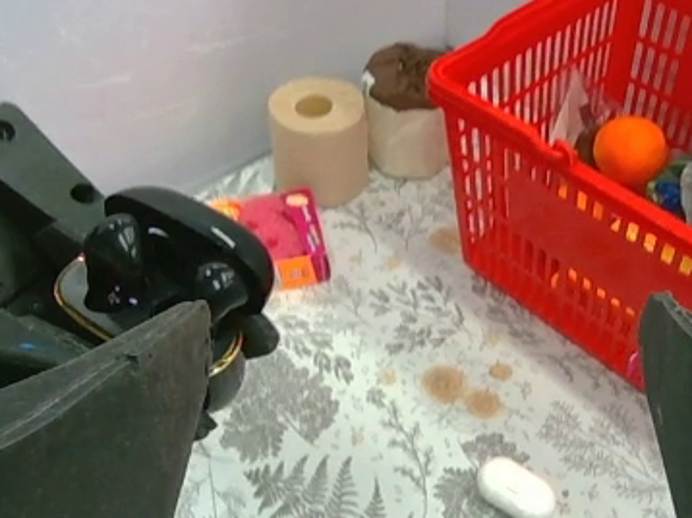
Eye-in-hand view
Estimate the distance between the camera and pixel (669, 82). Looks like 78.0 centimetres.
What distance is pixel (163, 184) from the camera at? 93.6 centimetres.
How much more remote from the camera is pixel (468, 26) than pixel (350, 391)? Estimated 32.6 centimetres.
distance pixel (93, 190) and pixel (656, 517) Somewhere around 53.8 centimetres.
